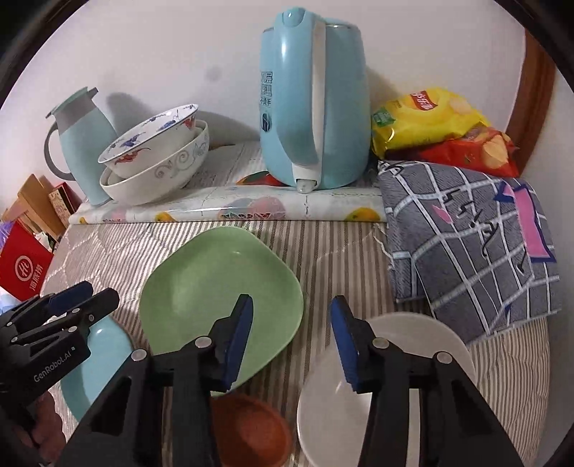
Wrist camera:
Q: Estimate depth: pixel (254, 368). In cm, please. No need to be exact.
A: 14 cm.
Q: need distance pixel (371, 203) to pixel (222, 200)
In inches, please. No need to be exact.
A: That's roughly 7 in.
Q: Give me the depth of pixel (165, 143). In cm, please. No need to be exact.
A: Approximately 23 cm.
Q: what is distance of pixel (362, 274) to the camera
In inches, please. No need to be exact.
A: Roughly 8 in.
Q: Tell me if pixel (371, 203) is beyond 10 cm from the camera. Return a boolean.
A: true
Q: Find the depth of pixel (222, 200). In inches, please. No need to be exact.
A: About 10 in.
